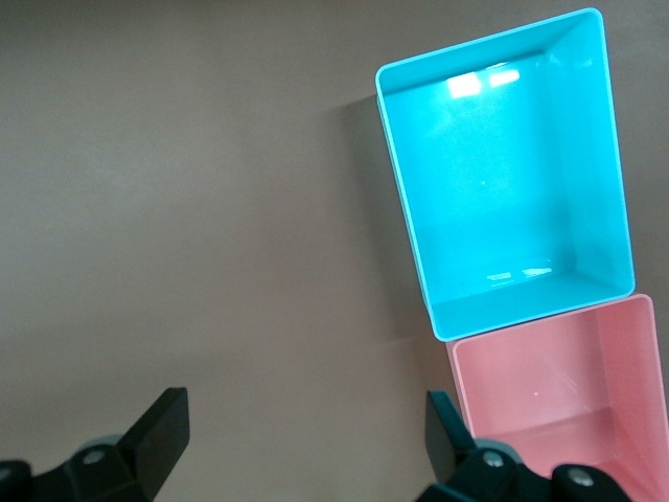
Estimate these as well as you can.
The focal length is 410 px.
### Is the surface at (x=602, y=202) less than 1000mm out from the lens?
[A] Yes
[B] No
[A]

### please estimate depth for the surface at (x=621, y=136)
[A] 531mm
[B] 2384mm
[C] 1125mm
[A]

### What's the depth to the surface at (x=343, y=142)?
[A] 3062mm
[B] 1711mm
[C] 957mm
[D] 535mm
[D]

### How much distance separates the camera from the surface at (x=64, y=361)?
[A] 589mm
[B] 979mm
[A]

### Distance of the surface at (x=64, y=361) relative to the surface at (x=247, y=277)?
[A] 303mm
[B] 143mm
[A]

### how far away is the surface at (x=285, y=425) from the camera in this shot
[A] 299mm
[B] 605mm
[C] 861mm
[D] 425mm
[B]

### What is the depth value of the surface at (x=429, y=273)?
[A] 291mm
[B] 566mm
[B]

